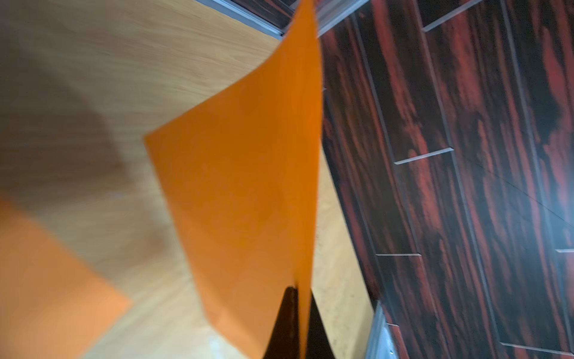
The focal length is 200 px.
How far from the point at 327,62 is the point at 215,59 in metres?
0.298

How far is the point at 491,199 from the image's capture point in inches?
16.11

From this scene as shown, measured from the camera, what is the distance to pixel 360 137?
0.500 metres

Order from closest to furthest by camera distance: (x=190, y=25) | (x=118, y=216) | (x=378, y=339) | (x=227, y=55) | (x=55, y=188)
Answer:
1. (x=55, y=188)
2. (x=118, y=216)
3. (x=190, y=25)
4. (x=227, y=55)
5. (x=378, y=339)

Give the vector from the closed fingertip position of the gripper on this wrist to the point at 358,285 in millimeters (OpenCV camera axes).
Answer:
(167, 203, 433)

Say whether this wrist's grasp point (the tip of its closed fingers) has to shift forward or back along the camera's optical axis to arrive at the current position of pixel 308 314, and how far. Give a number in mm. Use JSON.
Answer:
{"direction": "back", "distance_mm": 21}

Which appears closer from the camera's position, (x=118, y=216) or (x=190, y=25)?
(x=118, y=216)

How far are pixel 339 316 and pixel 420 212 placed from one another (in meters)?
0.292

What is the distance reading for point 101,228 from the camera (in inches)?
6.28

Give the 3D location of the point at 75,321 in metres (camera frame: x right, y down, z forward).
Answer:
(-0.152, 0.091, 0.140)

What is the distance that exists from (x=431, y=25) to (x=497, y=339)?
2.220 ft

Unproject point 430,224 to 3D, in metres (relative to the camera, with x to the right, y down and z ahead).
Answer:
(0.324, 0.095, 0.479)

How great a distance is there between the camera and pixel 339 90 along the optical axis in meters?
0.491

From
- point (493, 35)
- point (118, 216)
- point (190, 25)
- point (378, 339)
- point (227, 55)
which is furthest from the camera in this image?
point (378, 339)

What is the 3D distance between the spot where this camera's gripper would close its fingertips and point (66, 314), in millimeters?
165

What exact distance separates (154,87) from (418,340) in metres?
0.818

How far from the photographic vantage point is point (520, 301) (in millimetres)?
434

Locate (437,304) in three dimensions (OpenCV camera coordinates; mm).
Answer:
(373, 299, 525)

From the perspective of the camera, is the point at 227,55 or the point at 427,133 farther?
the point at 427,133

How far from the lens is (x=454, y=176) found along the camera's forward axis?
429 millimetres

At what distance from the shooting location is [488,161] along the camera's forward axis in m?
0.396

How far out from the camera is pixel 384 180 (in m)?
0.503

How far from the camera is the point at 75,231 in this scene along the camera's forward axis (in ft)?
0.485

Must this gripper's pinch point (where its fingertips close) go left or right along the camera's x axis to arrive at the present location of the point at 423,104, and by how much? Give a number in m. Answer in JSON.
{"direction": "right", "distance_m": 0.270}

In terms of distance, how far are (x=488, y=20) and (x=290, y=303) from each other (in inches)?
20.69

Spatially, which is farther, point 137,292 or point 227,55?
point 227,55

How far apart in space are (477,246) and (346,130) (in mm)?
379
